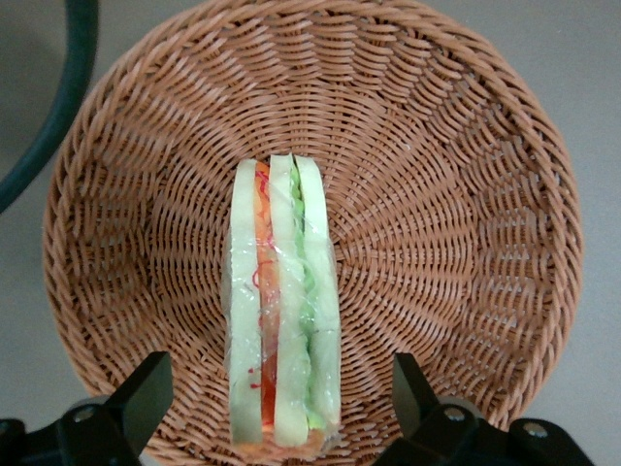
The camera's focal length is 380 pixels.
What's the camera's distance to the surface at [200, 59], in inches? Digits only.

8.1

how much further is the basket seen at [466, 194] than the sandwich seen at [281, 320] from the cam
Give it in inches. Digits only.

2.9

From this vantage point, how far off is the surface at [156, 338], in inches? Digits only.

9.8

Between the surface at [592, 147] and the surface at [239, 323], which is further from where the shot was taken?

surface at [592, 147]

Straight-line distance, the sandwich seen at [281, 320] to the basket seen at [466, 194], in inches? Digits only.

5.8

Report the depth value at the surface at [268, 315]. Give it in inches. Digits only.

6.5

